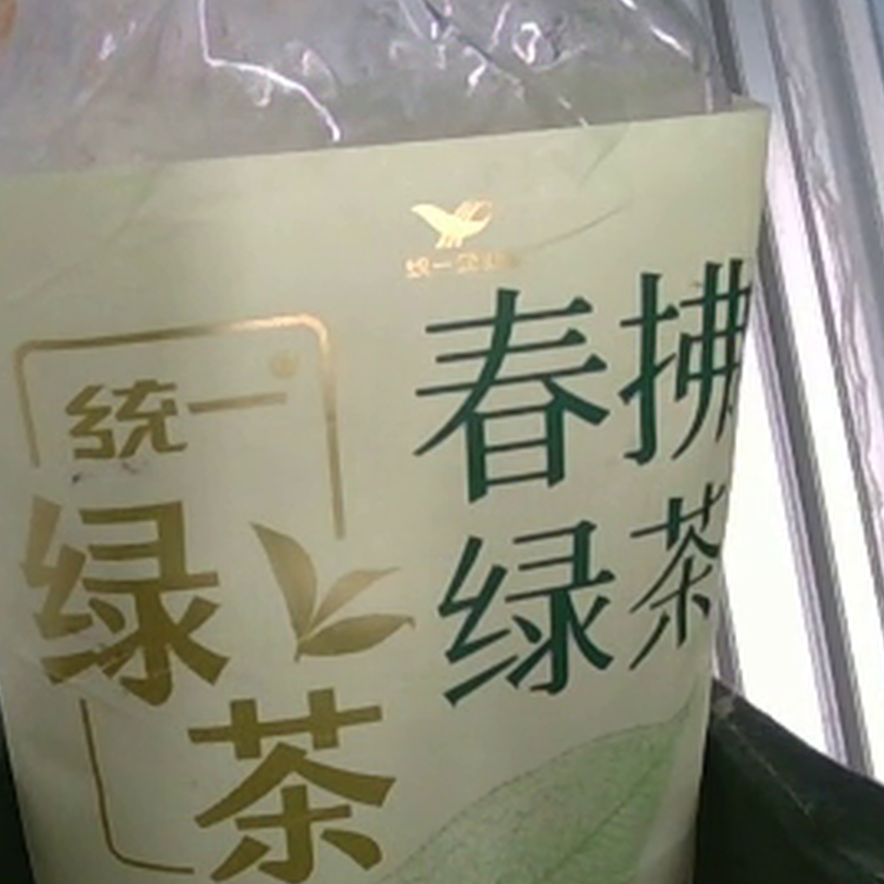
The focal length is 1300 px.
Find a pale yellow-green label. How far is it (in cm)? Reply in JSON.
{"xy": [347, 443], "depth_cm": 8.4}
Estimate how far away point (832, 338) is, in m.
0.357
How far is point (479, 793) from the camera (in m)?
0.094
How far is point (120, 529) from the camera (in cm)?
8.5
